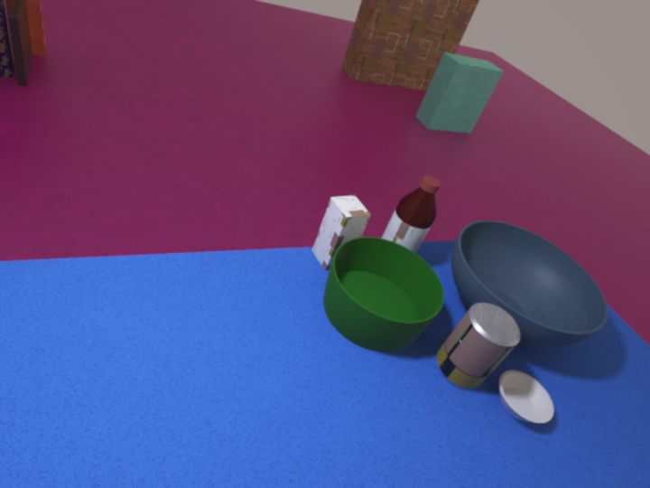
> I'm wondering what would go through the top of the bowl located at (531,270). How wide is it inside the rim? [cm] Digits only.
24.9
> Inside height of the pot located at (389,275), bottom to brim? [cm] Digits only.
7.0
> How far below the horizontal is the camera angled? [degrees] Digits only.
38
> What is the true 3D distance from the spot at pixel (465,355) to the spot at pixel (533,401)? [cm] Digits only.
14.8
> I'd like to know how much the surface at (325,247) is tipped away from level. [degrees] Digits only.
90
